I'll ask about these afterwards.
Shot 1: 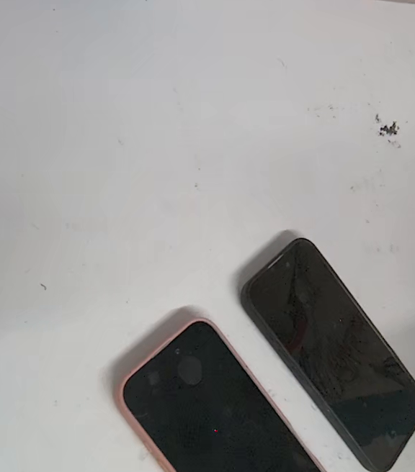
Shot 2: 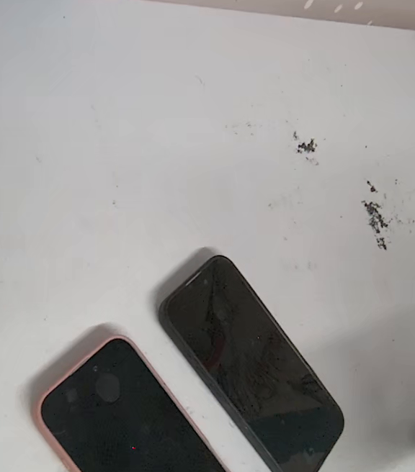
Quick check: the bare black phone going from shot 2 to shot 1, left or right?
right
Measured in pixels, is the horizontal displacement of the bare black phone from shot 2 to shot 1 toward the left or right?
right
